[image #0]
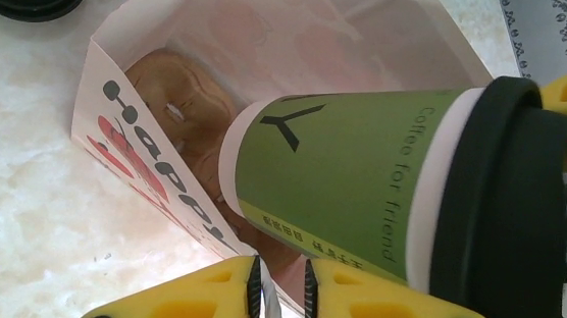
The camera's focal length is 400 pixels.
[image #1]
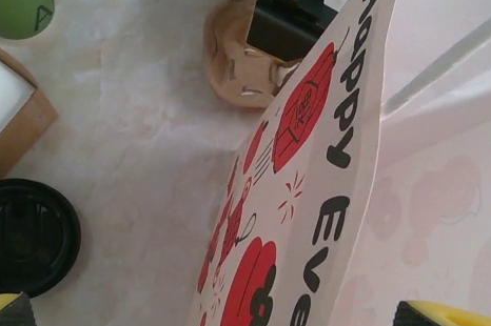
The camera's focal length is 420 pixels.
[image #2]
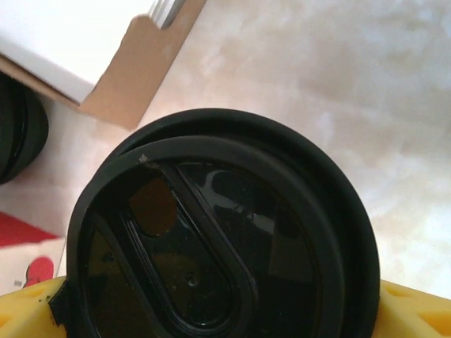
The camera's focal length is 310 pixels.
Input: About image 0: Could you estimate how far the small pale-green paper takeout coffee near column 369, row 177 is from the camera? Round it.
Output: That's 12 centimetres.
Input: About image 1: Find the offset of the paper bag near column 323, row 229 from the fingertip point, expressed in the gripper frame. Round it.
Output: It needs 3 centimetres right, 1 centimetre up and 3 centimetres forward.
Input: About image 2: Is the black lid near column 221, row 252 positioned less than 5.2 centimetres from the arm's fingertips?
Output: Yes
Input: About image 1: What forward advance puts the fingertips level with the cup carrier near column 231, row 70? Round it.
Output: 32 centimetres ahead.
